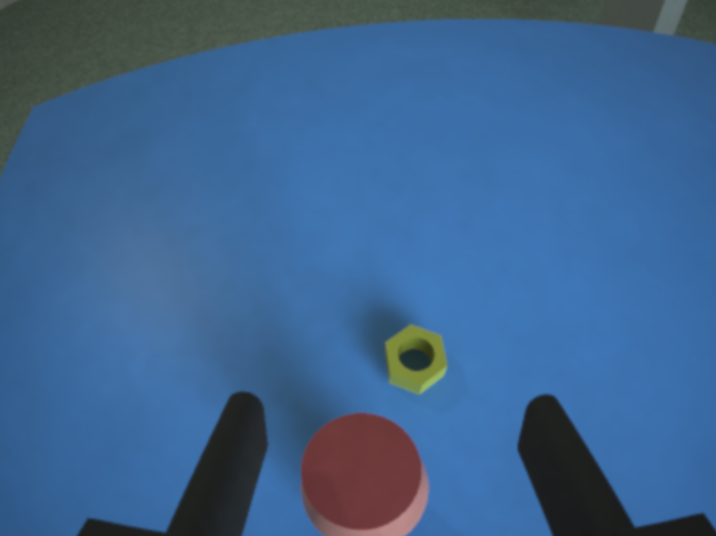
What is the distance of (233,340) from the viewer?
0.274 meters

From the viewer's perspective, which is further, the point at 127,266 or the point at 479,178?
the point at 479,178

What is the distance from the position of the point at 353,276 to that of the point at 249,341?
0.079 metres

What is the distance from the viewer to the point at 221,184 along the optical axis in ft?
1.145

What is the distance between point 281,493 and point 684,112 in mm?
543

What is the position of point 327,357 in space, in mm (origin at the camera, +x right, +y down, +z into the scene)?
(-18, 53, 266)

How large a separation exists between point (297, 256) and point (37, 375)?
208 millimetres

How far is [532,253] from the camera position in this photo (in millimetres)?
302

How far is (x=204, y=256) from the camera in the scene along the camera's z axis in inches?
12.22

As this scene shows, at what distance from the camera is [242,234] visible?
32.0cm

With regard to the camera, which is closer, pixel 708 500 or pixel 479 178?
pixel 708 500

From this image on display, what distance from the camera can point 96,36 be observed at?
2108 millimetres

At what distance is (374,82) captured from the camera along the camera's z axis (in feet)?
1.373

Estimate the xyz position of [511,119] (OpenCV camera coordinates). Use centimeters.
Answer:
(13.8, -13.7, 38.5)

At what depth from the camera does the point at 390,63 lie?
438mm

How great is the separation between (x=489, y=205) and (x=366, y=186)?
0.093 m
